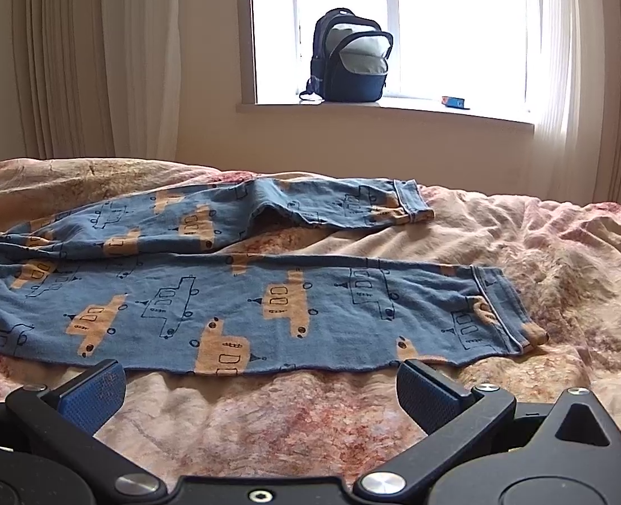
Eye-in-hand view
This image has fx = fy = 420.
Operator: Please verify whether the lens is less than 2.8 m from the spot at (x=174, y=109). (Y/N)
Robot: Y
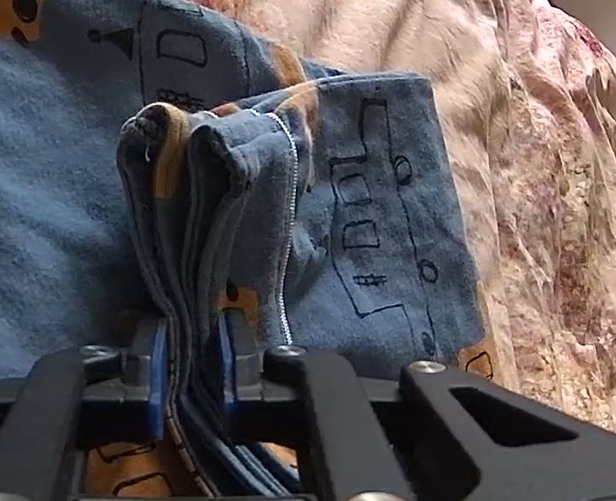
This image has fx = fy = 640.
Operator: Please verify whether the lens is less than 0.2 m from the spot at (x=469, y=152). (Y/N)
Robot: N
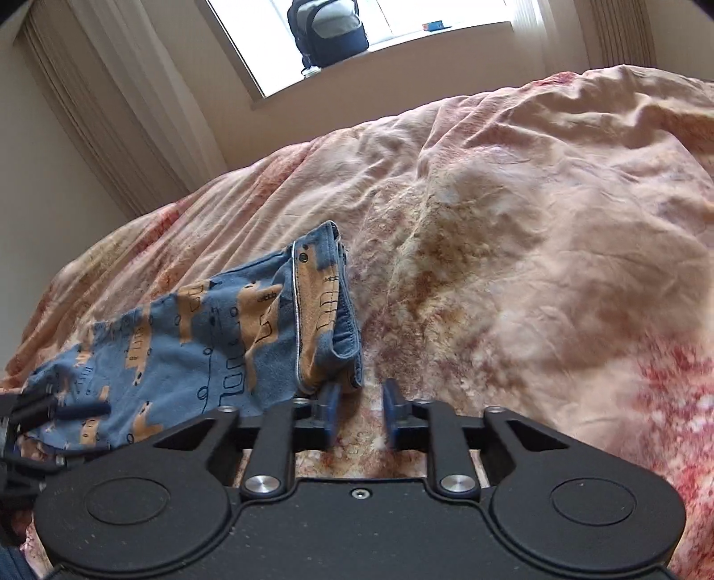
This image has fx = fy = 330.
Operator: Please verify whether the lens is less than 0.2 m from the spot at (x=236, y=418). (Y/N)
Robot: Y
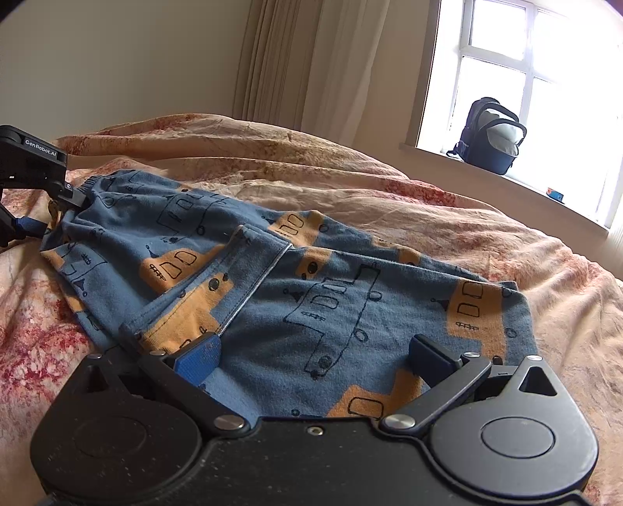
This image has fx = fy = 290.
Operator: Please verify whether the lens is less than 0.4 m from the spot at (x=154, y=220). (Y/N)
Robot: Y
